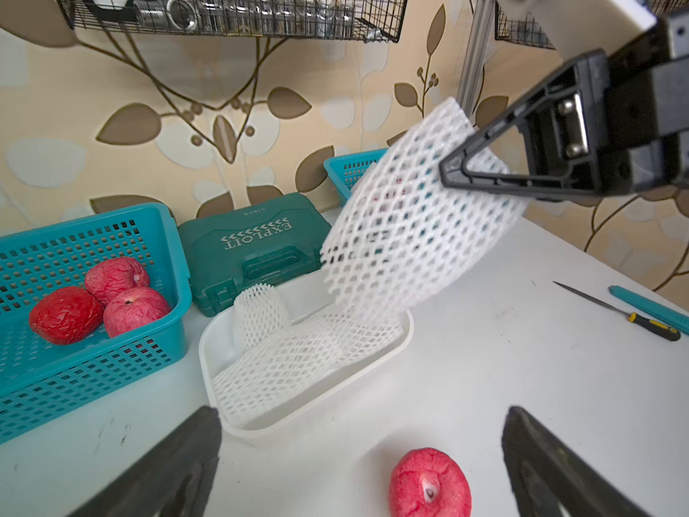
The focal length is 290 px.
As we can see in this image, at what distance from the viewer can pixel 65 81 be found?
1.271 feet

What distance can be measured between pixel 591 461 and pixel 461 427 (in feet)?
0.461

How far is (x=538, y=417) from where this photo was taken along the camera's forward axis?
33.7 centimetres

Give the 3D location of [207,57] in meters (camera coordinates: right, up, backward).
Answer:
(-0.202, 0.280, -0.441)

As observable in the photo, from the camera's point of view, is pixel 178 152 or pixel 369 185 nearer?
pixel 369 185

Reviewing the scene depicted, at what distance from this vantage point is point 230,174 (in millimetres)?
552

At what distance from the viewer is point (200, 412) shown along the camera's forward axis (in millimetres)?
91

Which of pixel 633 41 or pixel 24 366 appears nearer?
pixel 633 41

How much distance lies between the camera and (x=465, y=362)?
0.390 meters

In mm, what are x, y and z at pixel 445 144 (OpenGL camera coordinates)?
(64, 68, -180)

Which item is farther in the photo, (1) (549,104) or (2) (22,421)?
(2) (22,421)

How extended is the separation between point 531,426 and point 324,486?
28.8 cm

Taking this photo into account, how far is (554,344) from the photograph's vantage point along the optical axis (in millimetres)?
407

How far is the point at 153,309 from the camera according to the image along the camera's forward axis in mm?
382

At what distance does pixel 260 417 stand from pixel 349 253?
22.6 cm

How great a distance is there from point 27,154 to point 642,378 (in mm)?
870

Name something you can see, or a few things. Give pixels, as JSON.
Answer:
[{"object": "white foam net", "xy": [410, 232]}]

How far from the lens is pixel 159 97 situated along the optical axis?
17.37 inches
